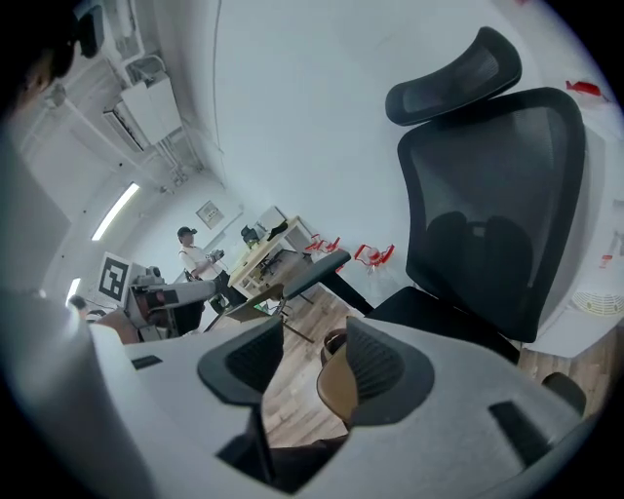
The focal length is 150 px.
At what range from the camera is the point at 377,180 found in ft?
2.02

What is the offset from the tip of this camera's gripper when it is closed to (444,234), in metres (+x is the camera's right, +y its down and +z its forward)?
(0.390, -0.088, 0.244)

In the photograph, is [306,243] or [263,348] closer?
[263,348]

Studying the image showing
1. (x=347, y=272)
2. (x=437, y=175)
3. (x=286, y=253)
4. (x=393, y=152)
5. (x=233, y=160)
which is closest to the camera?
(x=437, y=175)

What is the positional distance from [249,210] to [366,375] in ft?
11.39

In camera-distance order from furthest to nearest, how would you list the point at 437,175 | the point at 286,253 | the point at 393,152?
1. the point at 286,253
2. the point at 393,152
3. the point at 437,175

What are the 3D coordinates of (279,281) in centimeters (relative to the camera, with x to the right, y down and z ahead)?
(-64.5, 65.1, 265.2)

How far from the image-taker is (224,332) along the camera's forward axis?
0.07 m

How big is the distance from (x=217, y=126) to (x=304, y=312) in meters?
2.27

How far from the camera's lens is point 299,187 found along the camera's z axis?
3.693 ft

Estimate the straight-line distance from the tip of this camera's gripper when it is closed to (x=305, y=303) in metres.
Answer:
1.59

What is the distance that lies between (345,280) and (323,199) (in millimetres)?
576

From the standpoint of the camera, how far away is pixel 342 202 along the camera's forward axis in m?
0.90

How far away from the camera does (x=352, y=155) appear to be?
61.4cm

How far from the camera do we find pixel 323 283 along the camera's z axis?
1.582 feet

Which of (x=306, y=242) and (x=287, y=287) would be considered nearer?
(x=287, y=287)

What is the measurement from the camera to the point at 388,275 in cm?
67.3

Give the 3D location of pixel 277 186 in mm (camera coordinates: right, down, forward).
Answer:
(-363, -591, 1378)

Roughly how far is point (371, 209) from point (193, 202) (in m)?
3.96

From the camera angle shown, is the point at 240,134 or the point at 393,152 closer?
the point at 393,152

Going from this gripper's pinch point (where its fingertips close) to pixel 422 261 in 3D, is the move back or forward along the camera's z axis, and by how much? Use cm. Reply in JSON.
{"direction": "forward", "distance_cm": 33.8}

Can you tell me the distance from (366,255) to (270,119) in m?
1.02

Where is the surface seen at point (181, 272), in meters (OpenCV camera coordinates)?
(-3.131, 0.622, 2.771)

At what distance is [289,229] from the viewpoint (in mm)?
1554

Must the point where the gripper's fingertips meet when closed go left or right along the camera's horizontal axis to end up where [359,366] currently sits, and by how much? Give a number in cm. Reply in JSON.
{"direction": "right", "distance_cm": 3.9}

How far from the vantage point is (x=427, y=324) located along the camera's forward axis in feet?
1.23

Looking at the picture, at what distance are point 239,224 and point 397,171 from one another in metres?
3.68
